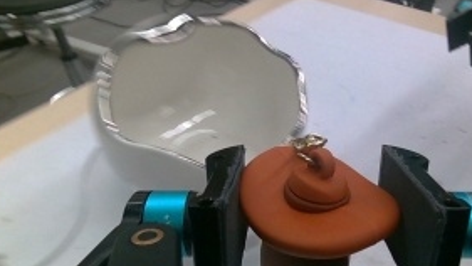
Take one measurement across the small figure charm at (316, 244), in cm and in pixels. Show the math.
True size ≈ 4.3 cm
Endpoints: (261, 265), (398, 214)
Apparent size = √((398 - 261)² + (265 - 214)²) = 146 px
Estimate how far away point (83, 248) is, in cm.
23.1
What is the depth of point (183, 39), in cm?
24.9
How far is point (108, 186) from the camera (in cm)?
27.1
